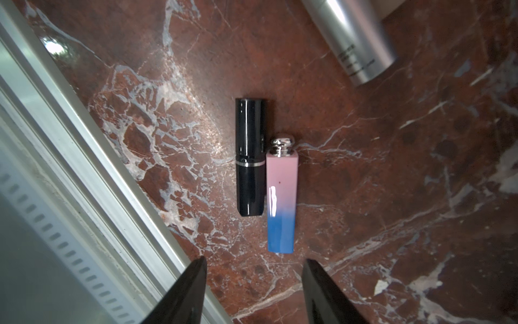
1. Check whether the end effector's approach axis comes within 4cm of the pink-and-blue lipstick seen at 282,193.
Yes
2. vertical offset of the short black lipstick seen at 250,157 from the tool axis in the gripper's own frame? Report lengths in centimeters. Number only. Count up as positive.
3.9
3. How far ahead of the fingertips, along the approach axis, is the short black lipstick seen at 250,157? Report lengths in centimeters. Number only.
4.4
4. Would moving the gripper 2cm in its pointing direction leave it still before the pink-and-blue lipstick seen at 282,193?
Yes
